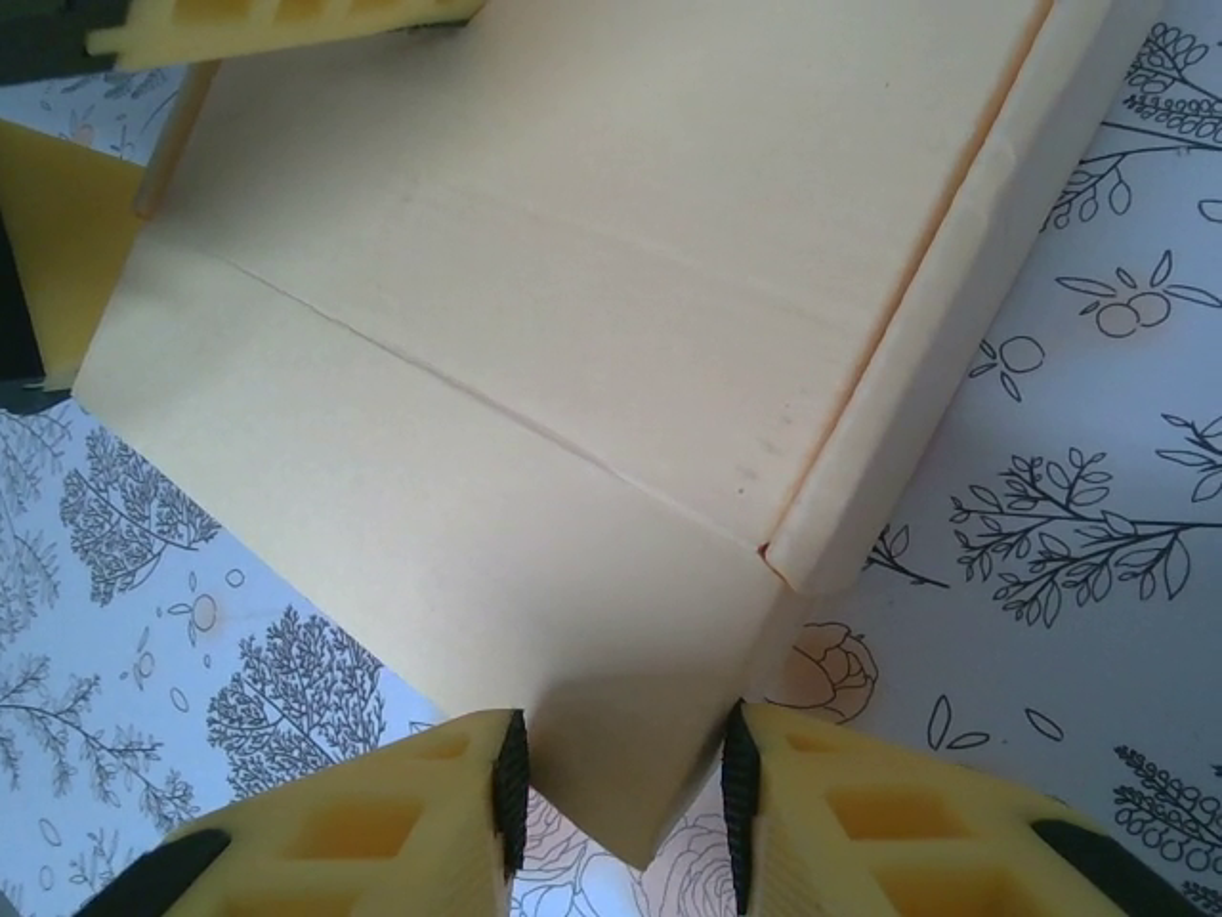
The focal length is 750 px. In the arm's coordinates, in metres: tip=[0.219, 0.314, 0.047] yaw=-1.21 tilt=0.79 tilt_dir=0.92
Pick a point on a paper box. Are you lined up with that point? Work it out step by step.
Paper box: at (554, 325)
Spot straight below the gripper: (626, 742)
Gap right in the picture: about -0.006 m
Gap up in the picture: about 0.055 m
Picture right, in the arm's axes = (cos(yaw), sin(yaw)) = (cos(-1.21), sin(-1.21)) = (0.353, -0.936)
Picture up, in the arm's axes = (-sin(yaw), cos(yaw)) = (0.936, 0.353)
Move = gap right * picture right + gap up * picture up = -0.006 * (0.353, -0.936) + 0.055 * (0.936, 0.353) = (0.049, 0.025) m
New position = tip + move = (0.219, 0.314) + (0.049, 0.025) = (0.268, 0.339) m
Length of the move = sqrt(0.049^2 + 0.025^2) = 0.055 m
Lined up (within 0.02 m)? 0.055 >= 0.02, so no
